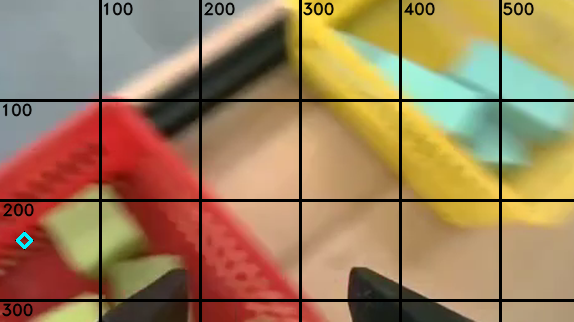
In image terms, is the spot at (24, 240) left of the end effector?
yes
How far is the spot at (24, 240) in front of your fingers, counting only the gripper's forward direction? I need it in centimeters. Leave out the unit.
7.6
